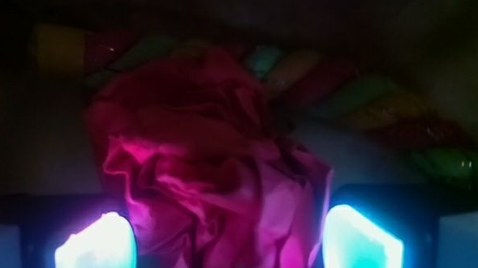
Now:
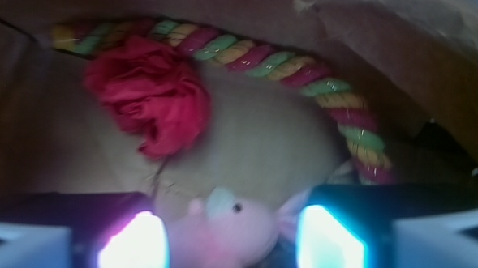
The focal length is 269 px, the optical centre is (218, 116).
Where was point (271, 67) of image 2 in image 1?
moved
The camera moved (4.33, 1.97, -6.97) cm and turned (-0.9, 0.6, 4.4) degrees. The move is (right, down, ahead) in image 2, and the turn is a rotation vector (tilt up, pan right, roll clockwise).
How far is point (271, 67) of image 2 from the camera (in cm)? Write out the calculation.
Same point in image 1: it moved, so can't triangulate
Depth ≈ 14.5 cm
